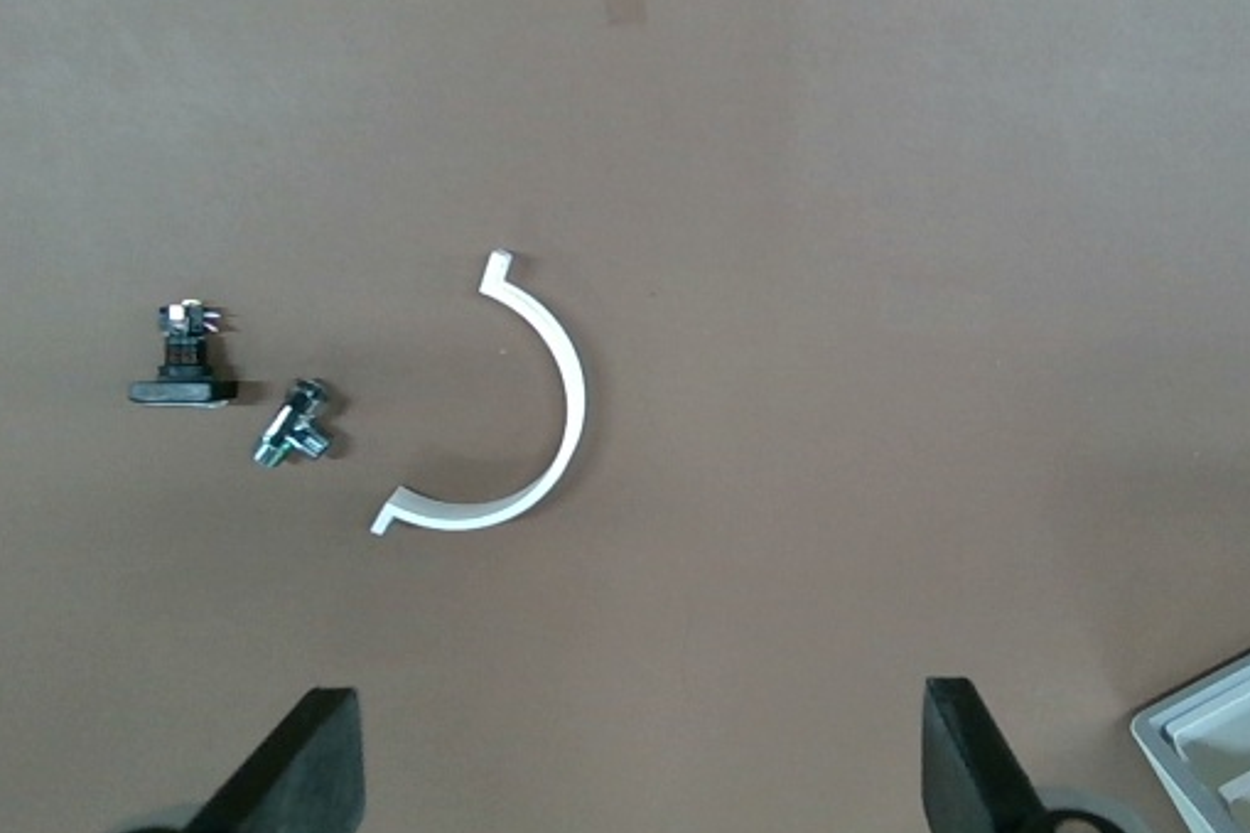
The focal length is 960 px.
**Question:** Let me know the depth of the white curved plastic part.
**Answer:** Roughly 24 in.

